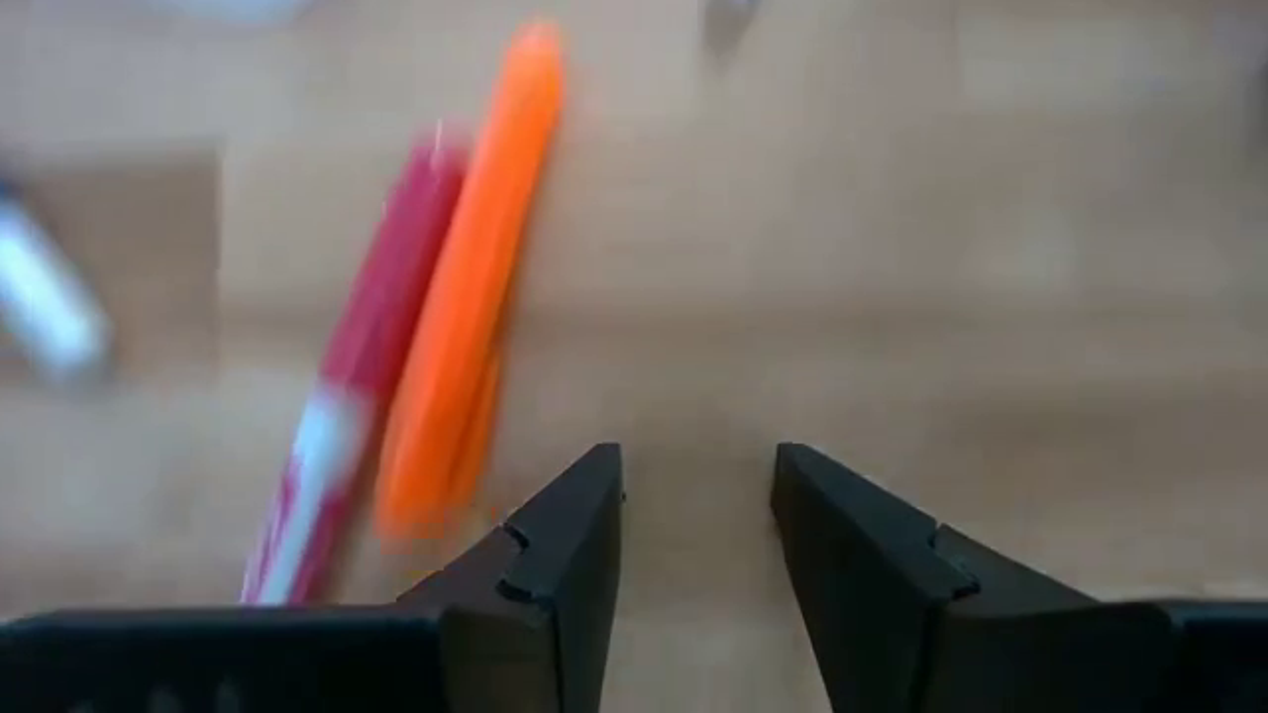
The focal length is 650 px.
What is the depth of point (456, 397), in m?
0.104
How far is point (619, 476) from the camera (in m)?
0.093
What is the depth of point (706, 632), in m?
0.107
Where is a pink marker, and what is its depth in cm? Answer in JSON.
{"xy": [345, 412], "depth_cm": 10.5}
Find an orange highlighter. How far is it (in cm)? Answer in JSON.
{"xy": [438, 434], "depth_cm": 10.3}
